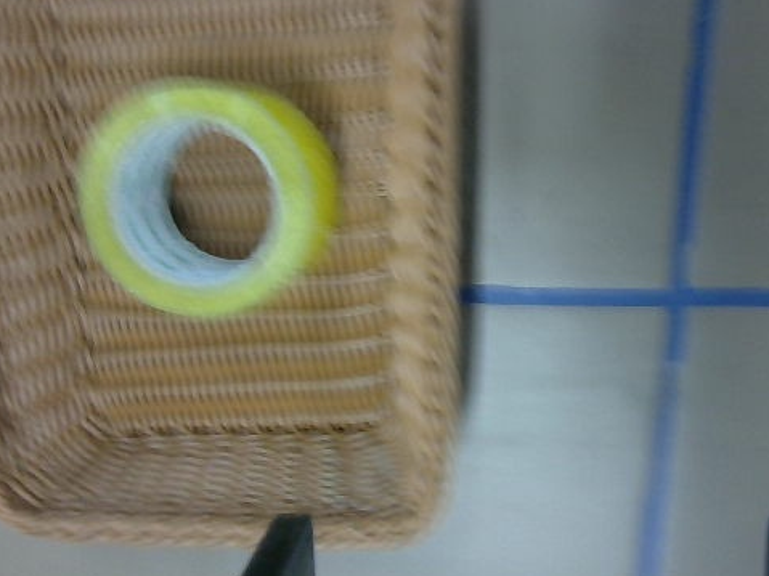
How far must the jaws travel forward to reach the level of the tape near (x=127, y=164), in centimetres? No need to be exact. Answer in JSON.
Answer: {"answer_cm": 19}
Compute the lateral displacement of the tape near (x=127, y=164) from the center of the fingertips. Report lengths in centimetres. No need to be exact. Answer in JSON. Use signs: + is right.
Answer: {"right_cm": -18}
